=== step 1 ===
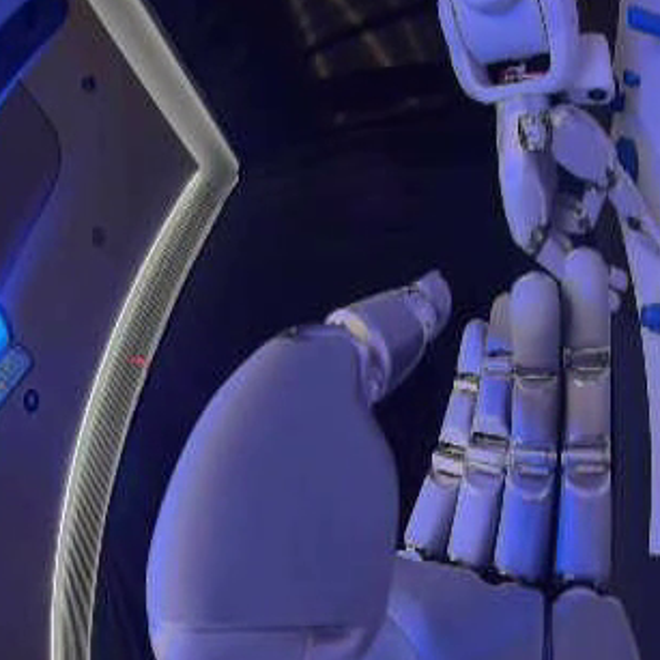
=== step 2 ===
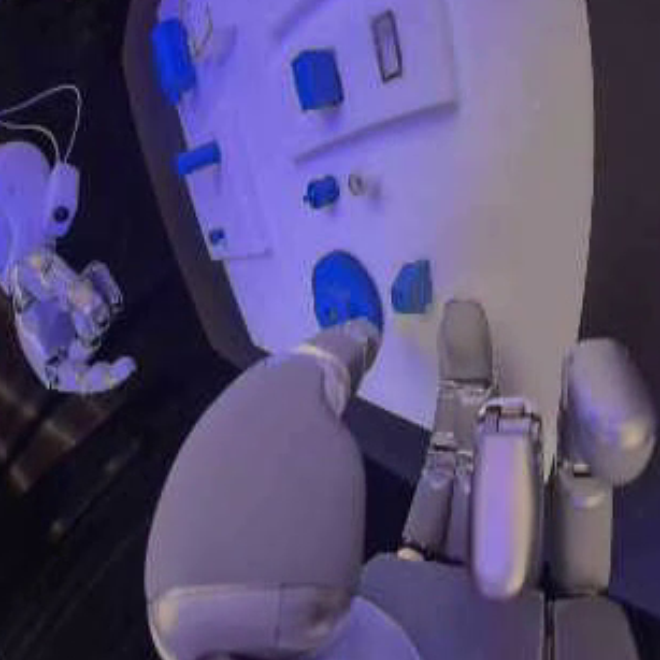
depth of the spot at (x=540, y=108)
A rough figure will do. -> 8 cm.
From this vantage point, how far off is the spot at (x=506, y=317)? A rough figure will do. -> 13 cm.
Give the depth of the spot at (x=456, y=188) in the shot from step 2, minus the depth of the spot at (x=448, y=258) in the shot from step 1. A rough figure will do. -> -66 cm.
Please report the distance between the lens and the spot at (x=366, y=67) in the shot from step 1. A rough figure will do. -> 118 cm.
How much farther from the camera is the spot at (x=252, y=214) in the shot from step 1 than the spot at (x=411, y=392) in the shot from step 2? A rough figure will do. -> 120 cm.
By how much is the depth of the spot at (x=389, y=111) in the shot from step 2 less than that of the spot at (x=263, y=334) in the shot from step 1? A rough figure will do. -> 86 cm.
